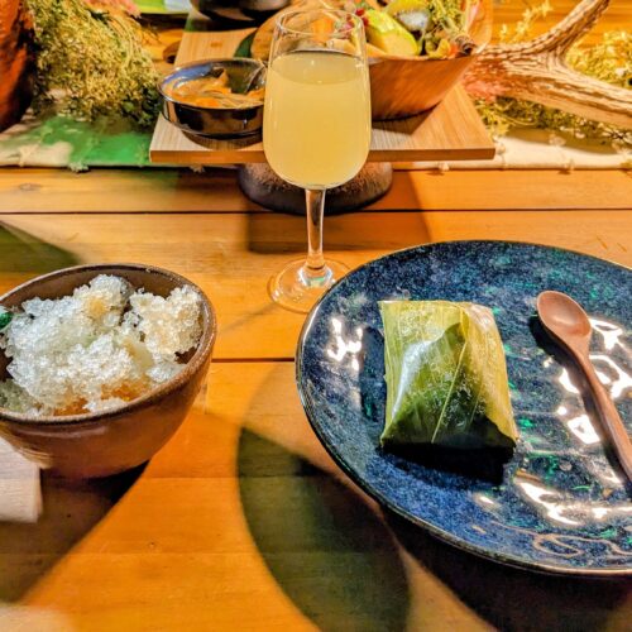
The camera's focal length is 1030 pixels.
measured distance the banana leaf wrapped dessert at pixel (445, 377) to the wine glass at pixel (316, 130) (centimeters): 17.4
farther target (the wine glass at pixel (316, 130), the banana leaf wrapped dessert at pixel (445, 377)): wine glass
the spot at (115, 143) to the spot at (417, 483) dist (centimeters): 42.3
